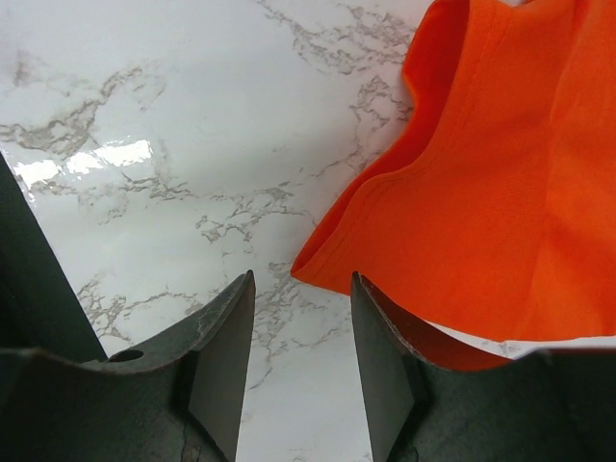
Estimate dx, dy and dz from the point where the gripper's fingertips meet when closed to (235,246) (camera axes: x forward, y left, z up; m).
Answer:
(0.015, 0.029, 0.014)

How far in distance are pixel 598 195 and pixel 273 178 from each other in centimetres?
17.6

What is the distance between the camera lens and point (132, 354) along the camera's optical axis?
0.07m

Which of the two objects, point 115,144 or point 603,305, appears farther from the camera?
point 603,305

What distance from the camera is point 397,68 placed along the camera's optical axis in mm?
151

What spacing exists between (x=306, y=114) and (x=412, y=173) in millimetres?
53

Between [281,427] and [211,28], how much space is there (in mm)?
204

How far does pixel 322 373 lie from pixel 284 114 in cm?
13.9

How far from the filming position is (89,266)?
0.15 m

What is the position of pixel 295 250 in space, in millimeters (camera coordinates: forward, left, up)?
(172, 5, -9)

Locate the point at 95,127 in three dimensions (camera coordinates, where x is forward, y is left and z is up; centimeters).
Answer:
(13.2, 7.5, 3.7)

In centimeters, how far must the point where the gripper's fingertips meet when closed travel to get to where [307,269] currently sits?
2.5

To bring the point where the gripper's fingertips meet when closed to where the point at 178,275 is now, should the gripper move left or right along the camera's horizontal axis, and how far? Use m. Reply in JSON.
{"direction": "left", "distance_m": 0.053}

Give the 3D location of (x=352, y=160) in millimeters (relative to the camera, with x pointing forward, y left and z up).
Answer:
(161, -20, 31)

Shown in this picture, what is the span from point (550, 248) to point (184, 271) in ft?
0.62

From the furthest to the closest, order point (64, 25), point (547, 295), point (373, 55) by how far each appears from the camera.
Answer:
point (547, 295), point (373, 55), point (64, 25)

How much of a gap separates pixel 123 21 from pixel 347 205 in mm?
106

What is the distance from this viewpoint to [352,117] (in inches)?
6.07

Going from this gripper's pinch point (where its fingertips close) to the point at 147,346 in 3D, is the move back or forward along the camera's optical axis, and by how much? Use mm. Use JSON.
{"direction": "back", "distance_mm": 68}

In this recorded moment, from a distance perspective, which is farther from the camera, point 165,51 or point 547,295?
point 547,295

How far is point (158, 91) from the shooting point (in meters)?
0.13

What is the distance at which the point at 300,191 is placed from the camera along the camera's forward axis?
16.1 cm

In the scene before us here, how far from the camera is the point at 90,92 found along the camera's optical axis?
0.13 meters

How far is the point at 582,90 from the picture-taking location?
0.561ft

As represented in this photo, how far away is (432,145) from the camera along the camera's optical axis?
0.510 ft

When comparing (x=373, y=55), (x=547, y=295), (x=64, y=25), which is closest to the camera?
(x=64, y=25)
